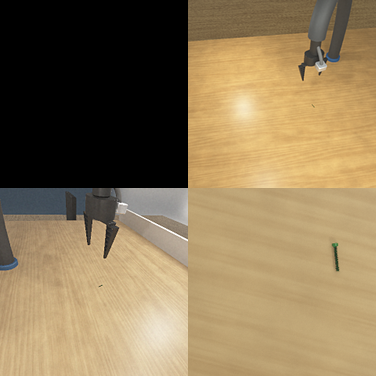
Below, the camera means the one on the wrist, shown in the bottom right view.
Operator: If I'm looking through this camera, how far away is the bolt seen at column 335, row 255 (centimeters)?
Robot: 26.7cm.
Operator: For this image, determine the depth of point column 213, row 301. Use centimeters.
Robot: 29.2cm.
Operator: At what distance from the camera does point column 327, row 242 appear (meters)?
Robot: 0.271m.
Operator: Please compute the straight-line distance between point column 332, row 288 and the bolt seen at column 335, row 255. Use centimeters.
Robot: 2.5cm.
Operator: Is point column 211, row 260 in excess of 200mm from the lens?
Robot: Yes.
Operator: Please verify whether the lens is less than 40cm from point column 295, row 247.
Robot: Yes.
